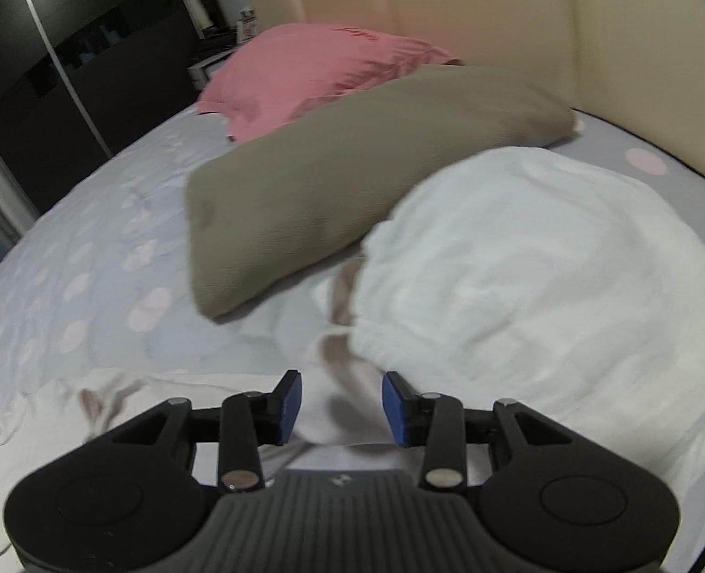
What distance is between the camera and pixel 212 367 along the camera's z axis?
0.277 m

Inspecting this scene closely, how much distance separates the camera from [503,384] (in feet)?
0.418

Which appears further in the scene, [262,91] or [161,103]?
[161,103]

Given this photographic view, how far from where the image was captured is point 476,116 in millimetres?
346

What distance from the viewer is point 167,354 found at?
300mm

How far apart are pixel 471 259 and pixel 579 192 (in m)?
0.084

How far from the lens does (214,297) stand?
30.7 centimetres

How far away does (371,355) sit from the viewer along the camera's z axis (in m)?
0.152

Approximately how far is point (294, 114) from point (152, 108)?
1955 mm

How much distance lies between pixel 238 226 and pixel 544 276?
28.0 cm

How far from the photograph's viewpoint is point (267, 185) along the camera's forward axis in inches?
13.53

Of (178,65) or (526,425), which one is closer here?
(526,425)

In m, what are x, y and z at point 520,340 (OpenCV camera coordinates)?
(0.071, 0.022, 0.131)

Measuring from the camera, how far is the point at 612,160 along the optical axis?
345 mm

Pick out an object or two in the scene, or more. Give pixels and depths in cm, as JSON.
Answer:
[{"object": "pink pillow", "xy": [311, 68], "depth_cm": 53.8}, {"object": "crumpled white garment", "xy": [535, 286], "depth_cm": 13.9}]

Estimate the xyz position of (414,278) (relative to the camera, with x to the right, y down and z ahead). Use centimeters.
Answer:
(3.0, -0.4, 16.7)

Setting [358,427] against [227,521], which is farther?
[358,427]

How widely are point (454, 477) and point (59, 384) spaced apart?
19.09 inches
